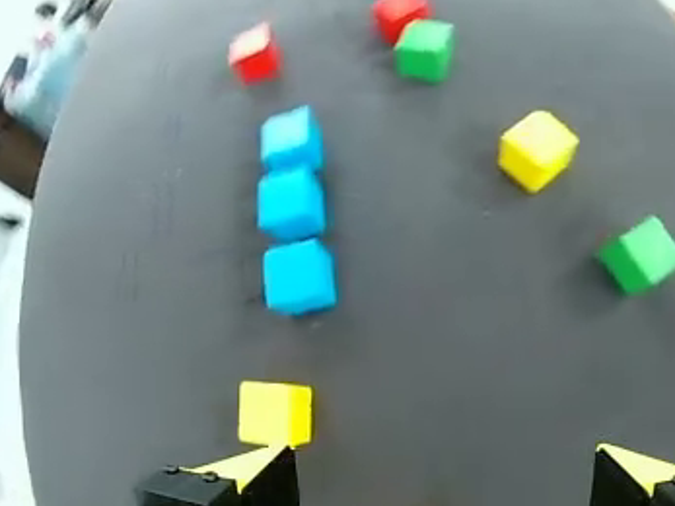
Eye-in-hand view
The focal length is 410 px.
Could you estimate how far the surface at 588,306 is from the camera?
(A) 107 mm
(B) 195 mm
B
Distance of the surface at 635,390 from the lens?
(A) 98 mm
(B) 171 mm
B
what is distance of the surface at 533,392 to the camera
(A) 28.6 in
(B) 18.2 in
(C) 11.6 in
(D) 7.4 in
D
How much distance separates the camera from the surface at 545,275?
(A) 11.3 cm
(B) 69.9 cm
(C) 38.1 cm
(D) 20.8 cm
D
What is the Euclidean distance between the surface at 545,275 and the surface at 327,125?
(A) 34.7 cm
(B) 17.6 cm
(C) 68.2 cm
B
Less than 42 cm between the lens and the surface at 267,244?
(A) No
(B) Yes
B
